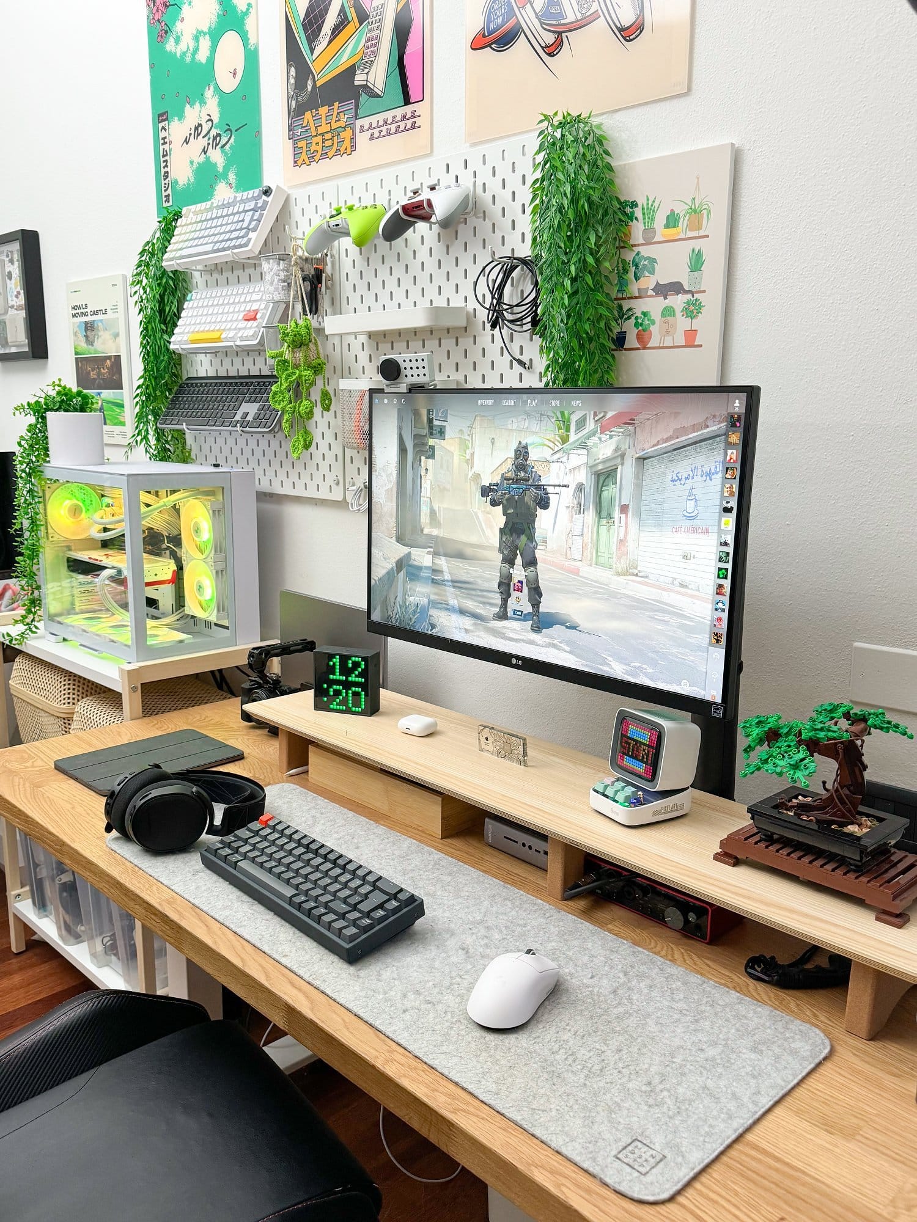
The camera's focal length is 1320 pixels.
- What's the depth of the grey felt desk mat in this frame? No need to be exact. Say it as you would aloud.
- One hundred thirty-two centimetres
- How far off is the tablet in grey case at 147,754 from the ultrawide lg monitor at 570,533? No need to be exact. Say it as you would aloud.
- Seventy-six centimetres
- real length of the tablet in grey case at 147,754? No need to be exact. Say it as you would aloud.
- Twenty-eight centimetres
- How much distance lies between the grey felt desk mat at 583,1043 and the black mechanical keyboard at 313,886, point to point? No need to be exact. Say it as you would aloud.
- Thirty-eight centimetres
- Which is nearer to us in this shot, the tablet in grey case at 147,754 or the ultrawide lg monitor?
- The ultrawide lg monitor
